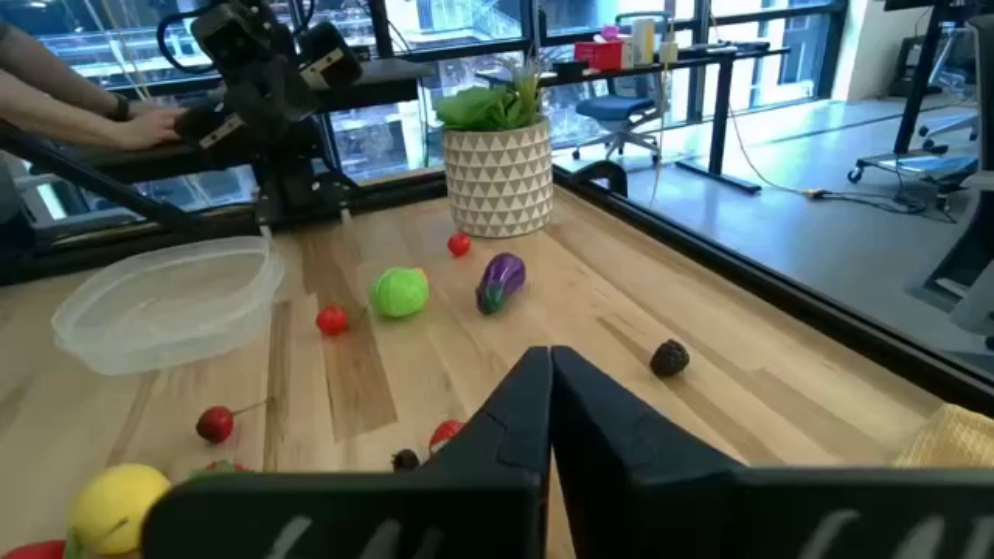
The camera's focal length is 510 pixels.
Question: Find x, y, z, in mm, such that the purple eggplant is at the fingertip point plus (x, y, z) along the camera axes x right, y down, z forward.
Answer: (-13, -19, 349)

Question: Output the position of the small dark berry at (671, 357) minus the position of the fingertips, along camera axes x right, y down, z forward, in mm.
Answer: (107, 35, 246)

